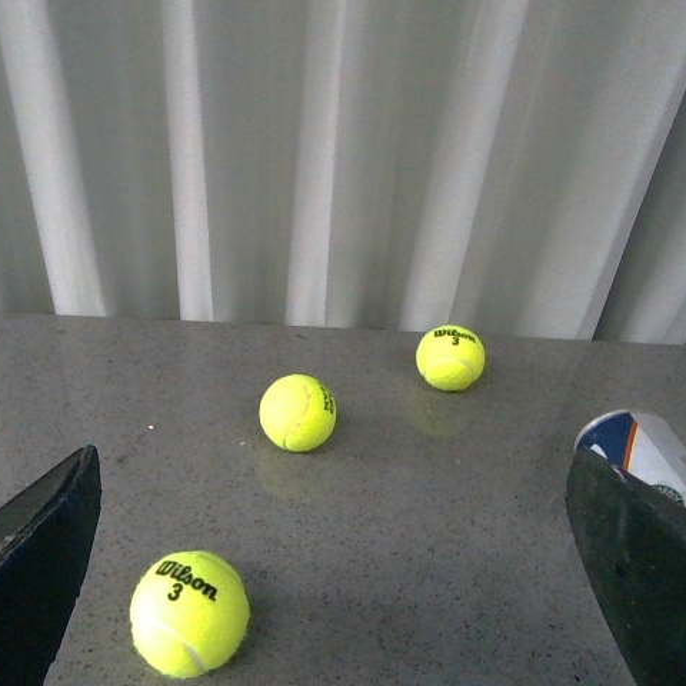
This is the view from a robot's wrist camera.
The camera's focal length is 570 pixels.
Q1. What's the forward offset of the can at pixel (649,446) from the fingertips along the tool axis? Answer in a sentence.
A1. For the fingertips to be even with the can at pixel (649,446), the arm must advance 213 mm.

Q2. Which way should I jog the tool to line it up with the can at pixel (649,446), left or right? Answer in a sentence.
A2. To bring the tool in line with the can at pixel (649,446), nudge it right.

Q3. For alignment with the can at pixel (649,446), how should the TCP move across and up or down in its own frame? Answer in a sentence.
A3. It's 236 mm to the right and 171 mm down in the gripper's frame.

